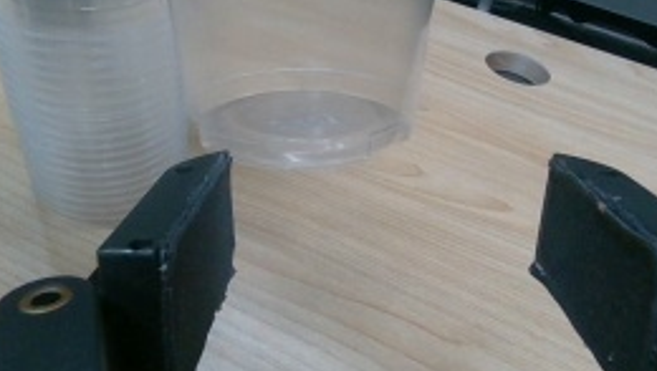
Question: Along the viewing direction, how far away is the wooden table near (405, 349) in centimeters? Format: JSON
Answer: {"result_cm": 21.8}

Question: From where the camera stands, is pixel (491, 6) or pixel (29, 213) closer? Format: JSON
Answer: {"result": "pixel (29, 213)"}

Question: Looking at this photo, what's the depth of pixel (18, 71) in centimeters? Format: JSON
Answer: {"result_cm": 19.6}

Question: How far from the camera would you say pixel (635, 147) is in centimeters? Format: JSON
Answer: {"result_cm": 35.4}

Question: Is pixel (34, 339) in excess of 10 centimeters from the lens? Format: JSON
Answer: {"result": false}

